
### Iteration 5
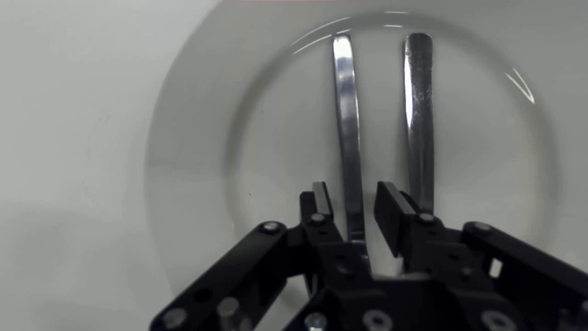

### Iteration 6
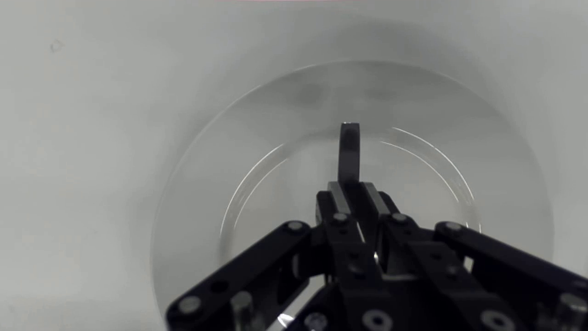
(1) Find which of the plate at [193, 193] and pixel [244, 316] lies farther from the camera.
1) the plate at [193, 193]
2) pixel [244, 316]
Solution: 1)
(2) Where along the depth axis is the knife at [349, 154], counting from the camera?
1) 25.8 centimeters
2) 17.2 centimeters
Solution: 2)
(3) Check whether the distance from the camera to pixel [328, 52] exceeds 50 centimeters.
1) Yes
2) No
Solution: 2)
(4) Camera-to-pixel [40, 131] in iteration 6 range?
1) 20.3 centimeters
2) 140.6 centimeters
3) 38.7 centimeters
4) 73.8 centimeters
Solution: 1)
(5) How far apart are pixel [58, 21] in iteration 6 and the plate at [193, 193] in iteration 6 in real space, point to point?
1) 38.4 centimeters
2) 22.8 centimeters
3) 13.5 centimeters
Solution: 3)
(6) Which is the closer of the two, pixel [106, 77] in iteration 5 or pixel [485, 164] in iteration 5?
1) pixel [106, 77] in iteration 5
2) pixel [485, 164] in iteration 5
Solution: 2)
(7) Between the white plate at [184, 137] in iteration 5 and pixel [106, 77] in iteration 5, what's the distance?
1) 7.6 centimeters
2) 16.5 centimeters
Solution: 1)
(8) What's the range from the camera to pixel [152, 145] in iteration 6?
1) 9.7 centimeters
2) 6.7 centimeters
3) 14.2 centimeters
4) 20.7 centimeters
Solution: 4)
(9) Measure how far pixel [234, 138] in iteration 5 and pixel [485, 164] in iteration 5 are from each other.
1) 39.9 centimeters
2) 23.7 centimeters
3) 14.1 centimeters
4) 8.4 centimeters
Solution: 3)
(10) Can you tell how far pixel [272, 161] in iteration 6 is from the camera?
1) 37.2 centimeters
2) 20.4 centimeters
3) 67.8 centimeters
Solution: 2)
